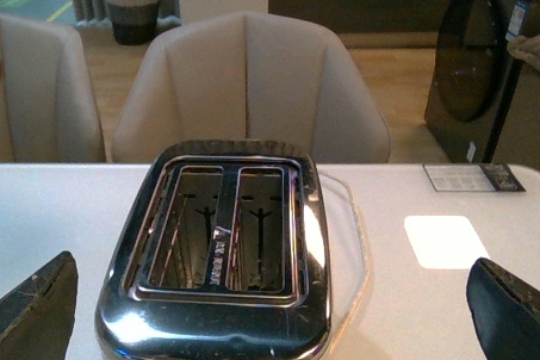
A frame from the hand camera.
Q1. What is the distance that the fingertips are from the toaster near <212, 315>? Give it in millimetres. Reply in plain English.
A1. About 197 mm straight-line.

